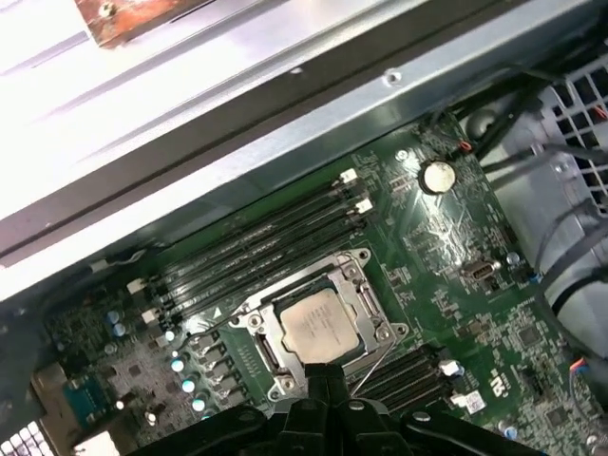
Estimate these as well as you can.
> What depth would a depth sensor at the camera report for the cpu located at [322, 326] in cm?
roughly 23.9 cm
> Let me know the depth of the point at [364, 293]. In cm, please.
roughly 24.2 cm
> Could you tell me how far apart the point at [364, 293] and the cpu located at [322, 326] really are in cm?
roughly 3.4 cm
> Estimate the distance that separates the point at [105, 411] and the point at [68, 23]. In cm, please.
roughly 26.7 cm
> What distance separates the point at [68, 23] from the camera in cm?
roughly 26.2 cm
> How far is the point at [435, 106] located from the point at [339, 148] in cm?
roughly 7.3 cm
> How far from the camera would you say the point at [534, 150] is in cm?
roughly 25.8 cm
